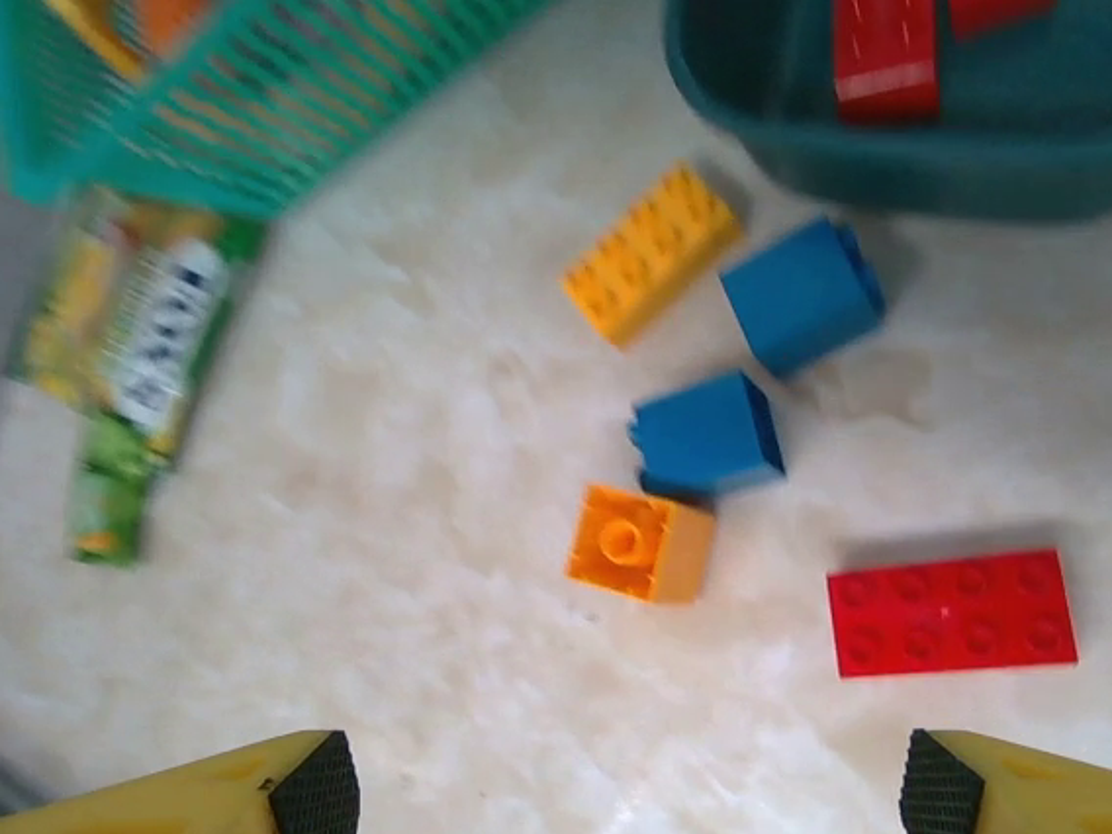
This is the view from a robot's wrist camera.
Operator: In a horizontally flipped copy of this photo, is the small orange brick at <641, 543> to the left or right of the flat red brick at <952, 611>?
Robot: Right
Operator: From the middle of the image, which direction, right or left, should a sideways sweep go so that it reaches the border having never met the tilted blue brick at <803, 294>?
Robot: Left
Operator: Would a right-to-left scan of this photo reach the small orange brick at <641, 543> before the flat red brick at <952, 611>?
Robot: No
